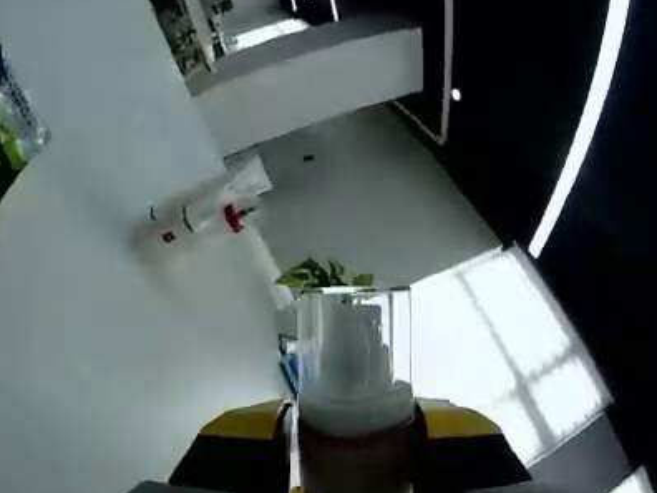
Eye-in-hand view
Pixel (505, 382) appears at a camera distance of 2.20 m.
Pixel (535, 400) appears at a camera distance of 2.07 m.
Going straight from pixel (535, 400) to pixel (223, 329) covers 2.44 m.
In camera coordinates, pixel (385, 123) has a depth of 3.70 m.
